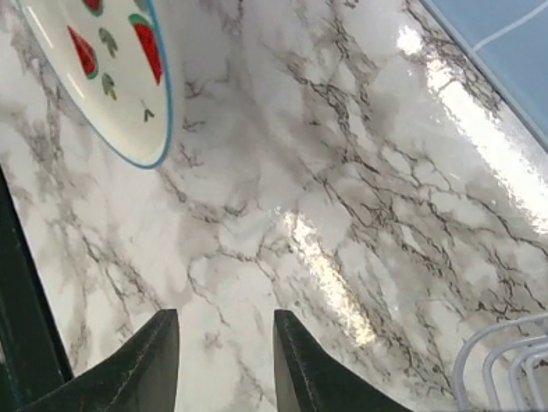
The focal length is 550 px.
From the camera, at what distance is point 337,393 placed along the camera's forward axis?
0.087 metres

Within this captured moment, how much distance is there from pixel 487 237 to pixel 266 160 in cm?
15.5

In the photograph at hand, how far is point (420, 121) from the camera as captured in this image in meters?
0.338

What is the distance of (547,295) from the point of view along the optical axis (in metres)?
0.289

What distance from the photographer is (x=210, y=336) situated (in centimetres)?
38.7

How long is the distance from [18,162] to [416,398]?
0.425m

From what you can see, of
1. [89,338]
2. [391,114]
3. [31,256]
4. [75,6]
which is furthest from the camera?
[31,256]

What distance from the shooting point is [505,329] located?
0.296 metres

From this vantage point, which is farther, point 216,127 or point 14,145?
point 14,145

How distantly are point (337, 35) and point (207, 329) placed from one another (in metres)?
0.222

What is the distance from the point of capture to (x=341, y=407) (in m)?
0.081

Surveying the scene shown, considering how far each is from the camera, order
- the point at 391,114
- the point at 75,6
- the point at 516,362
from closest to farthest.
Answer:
1. the point at 516,362
2. the point at 75,6
3. the point at 391,114

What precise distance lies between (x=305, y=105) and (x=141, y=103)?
0.397 ft

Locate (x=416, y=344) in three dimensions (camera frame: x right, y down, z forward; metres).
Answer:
(0.083, 0.081, 0.317)

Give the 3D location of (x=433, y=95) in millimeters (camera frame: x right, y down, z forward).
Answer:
(95, -66, 337)

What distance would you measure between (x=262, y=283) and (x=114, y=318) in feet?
0.465

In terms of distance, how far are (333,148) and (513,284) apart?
0.138 metres

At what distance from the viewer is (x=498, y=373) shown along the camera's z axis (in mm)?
294

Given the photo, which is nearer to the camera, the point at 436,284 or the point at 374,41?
the point at 436,284

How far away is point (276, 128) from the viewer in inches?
15.26

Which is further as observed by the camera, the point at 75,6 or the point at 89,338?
the point at 89,338

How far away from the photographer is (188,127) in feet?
1.401

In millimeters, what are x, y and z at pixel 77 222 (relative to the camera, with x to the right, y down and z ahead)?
(-173, 14, 473)
